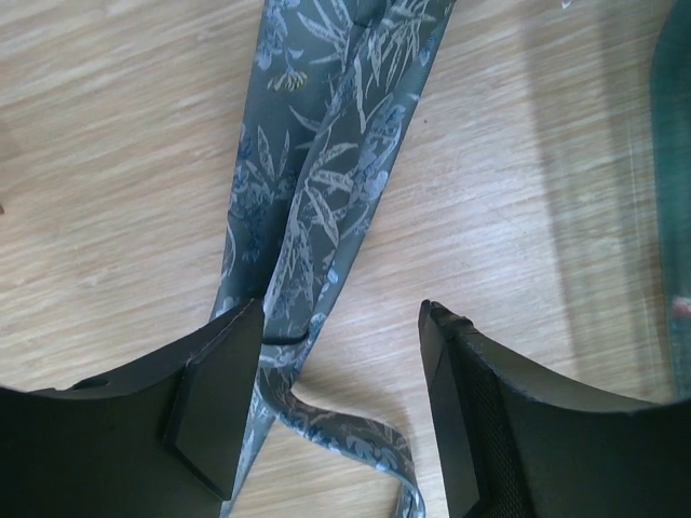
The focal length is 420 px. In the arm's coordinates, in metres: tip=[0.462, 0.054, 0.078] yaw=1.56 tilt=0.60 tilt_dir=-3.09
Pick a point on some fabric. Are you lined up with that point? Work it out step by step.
Fabric: pixel (339, 75)
Where the gripper would land if it went straight down: (346, 266)
Offset right in the image ≈ -0.004 m
Offset up in the image ≈ 0.084 m
Image right, in the arm's axes = (cos(yaw), sin(yaw)) = (cos(1.56), sin(1.56)) = (0.011, 1.000)
Image up, in the arm's axes = (-sin(yaw), cos(yaw)) = (-1.000, 0.011)
Move = offset right × image right + offset up × image up = -0.004 × (0.011, 1.000) + 0.084 × (-1.000, 0.011) = (-0.084, -0.003) m
New position = tip + move = (0.462, 0.054) + (-0.084, -0.003) = (0.378, 0.051) m
Length of the move = √((-0.084)² + (-0.003)²) = 0.084 m
Lined up (within 0.02 m)? 0.084 ≥ 0.02, so no
